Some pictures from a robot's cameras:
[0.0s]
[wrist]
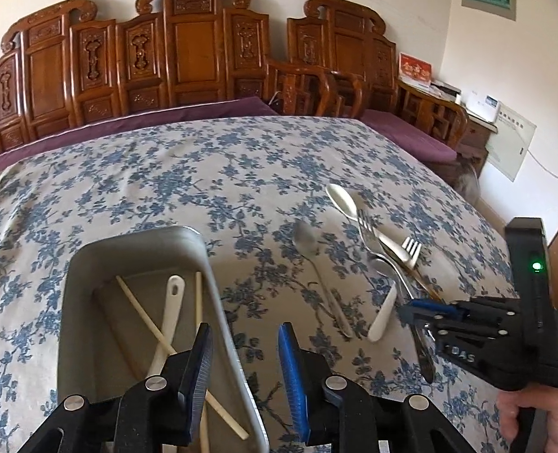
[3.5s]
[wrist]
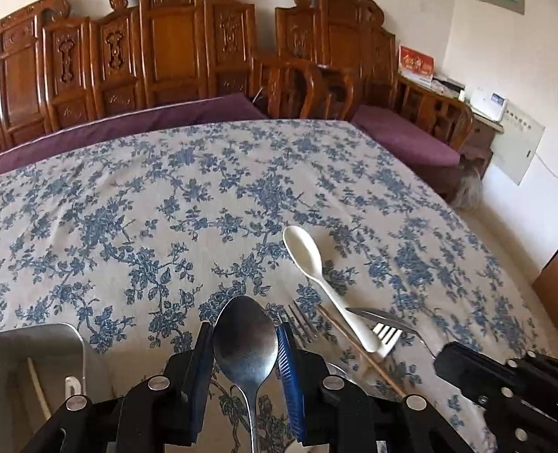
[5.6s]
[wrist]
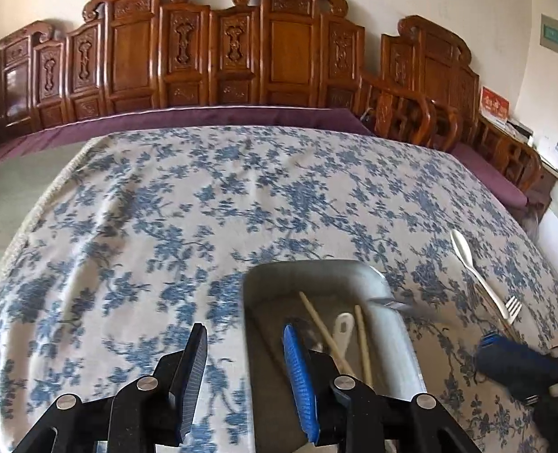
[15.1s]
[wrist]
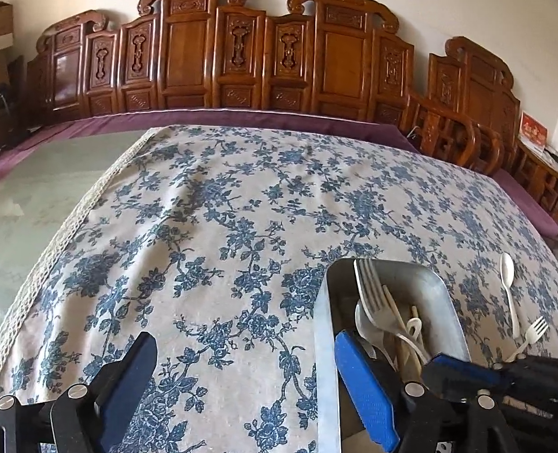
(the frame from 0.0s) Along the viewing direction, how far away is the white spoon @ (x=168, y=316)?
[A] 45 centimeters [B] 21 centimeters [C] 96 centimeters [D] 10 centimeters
B
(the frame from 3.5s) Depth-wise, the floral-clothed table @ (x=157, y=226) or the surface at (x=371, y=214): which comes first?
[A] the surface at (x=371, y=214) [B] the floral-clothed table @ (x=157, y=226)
B
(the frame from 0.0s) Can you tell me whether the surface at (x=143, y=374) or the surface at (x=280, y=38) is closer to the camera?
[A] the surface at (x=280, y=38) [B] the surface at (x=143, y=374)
B
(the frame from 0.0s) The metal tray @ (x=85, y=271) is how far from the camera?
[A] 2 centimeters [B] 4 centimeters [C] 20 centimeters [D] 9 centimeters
C
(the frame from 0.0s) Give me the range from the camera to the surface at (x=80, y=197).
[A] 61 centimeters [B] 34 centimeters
B
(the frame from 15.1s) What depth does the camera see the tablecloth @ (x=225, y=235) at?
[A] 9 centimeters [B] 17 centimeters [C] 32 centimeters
C
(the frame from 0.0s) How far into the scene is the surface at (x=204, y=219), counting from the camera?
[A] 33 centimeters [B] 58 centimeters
A
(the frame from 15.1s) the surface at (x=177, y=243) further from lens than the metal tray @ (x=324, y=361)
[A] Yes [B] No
A
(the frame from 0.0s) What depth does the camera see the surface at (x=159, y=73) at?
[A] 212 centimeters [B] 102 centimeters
B
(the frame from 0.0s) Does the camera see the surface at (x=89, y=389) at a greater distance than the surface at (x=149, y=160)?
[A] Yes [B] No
B
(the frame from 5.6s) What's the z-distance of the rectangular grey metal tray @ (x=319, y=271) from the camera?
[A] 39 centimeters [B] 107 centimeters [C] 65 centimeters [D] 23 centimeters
D
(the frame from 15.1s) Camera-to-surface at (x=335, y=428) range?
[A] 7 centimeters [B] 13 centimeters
B
